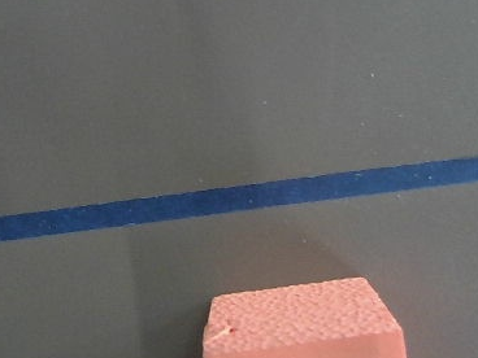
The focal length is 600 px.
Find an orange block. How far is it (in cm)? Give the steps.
Location: (314, 344)
Opposite edges: (203, 343), (403, 343)
Span in pixels = 403 − 203 = 200 px
True span ≈ 5.8 cm
Depth = focal length × true span ÷ span in pixels = 600 × 5.8 ÷ 200 = 17.4 cm
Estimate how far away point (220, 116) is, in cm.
23.6
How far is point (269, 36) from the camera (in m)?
0.237
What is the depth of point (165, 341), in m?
0.232
